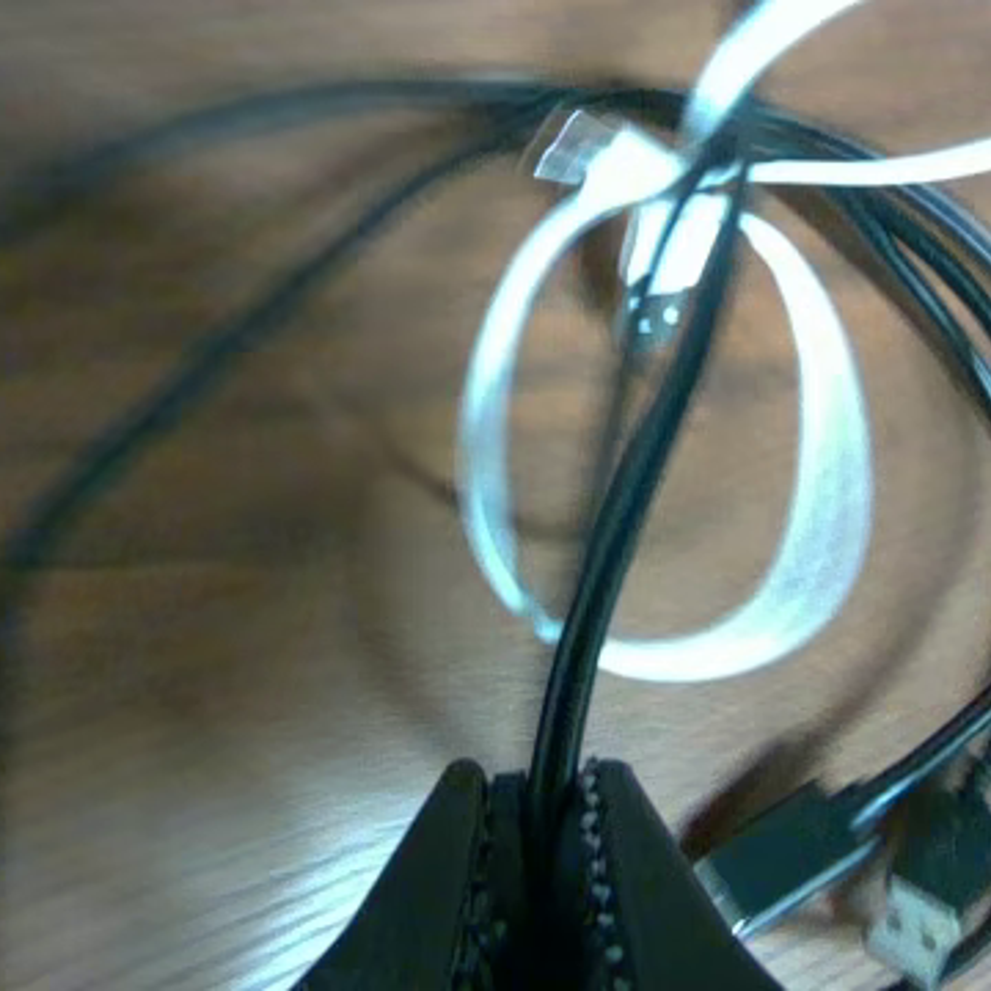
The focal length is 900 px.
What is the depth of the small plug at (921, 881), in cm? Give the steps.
Actual size ≈ 1.8 cm
Endpoints: (889, 870), (975, 900)
Apparent size = √((975 − 889)² + (900 − 870)²) = 91 px
Depth = focal length × actual size / apparent size = 900 × 1.8 / 91 = 17.8 cm
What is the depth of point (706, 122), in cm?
17.2
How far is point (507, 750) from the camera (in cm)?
15.0
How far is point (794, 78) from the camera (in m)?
0.184
